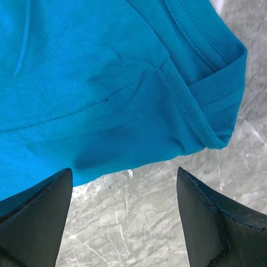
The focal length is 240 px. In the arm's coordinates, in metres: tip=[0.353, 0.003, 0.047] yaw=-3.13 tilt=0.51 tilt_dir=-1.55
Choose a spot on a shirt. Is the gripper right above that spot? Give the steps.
Shirt: at (54, 73)
Where the gripper would land: (124, 160)
Error right in the image ≈ -0.043 m
Error up in the image ≈ 0.059 m
Image right, in the arm's axes = (cos(yaw), sin(yaw)) = (cos(-3.13), sin(-3.13)) = (-1.000, -0.012)
Image up, in the arm's axes = (-sin(yaw), cos(yaw)) = (0.012, -1.000)
Move = error right * image right + error up * image up = -0.043 * (-1.000, -0.012) + 0.059 * (0.012, -1.000) = (0.044, -0.058) m
Target = tip + move = (0.353, 0.003) + (0.044, -0.058) = (0.397, -0.055) m
Length of the move = sqrt(0.044^2 + (-0.058)^2) = 0.073 m
Lined up (within 0.02 m)? 0.073 >= 0.02, so no
